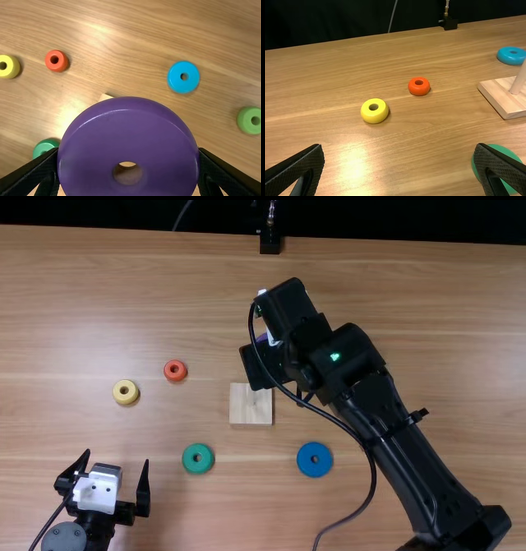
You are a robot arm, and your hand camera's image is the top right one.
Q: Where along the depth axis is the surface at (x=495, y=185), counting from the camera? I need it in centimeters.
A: 6.6
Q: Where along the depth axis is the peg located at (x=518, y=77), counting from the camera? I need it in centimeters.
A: 25.7
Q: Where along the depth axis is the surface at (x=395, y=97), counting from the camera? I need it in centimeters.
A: 32.0
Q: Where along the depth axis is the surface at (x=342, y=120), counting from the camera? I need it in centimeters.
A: 28.5
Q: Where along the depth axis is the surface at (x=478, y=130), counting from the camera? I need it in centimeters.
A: 24.8
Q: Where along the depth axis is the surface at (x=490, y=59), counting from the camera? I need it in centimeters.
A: 39.8
